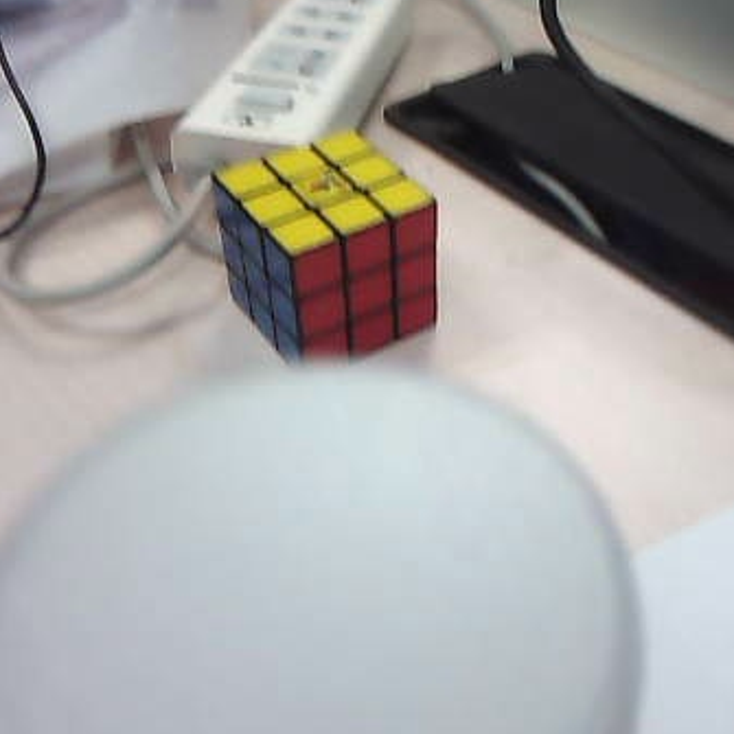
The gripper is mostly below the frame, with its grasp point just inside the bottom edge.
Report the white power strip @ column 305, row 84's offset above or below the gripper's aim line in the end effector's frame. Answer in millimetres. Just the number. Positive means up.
-59
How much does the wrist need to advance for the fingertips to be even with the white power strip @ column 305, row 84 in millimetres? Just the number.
354
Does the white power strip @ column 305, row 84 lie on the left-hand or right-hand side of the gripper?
left
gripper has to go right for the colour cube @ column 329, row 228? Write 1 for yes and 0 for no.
0
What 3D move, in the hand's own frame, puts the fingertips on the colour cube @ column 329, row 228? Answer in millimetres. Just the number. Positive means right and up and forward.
-40, -64, 227
